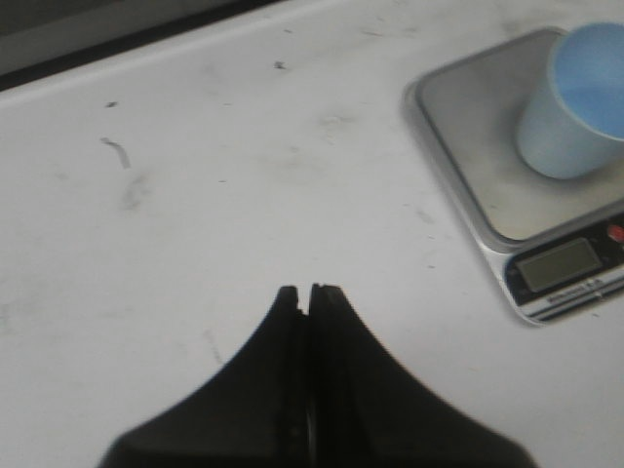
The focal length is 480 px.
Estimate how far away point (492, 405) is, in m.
0.325
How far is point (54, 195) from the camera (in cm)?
38.3
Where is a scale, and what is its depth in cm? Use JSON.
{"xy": [549, 234], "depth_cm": 33.1}
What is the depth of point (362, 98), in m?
0.405
